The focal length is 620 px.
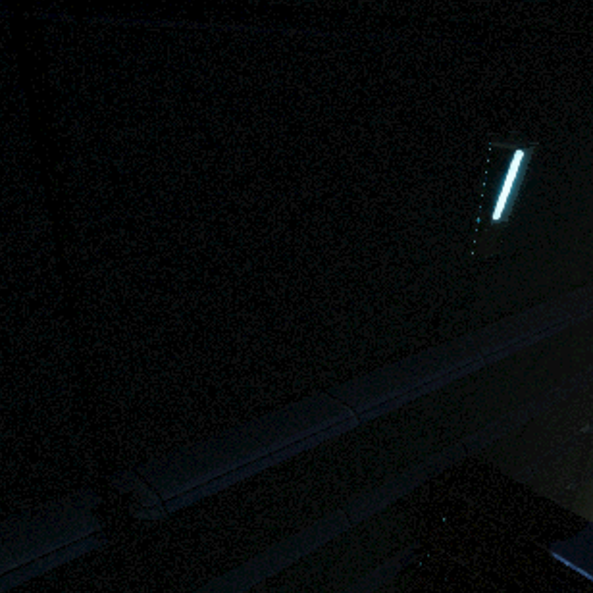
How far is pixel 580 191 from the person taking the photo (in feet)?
18.4

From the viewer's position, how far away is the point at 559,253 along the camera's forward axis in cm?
573

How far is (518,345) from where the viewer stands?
5406 millimetres

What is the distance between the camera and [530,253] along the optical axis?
17.7ft

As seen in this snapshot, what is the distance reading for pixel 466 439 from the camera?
5.52 meters

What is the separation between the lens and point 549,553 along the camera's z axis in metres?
4.19
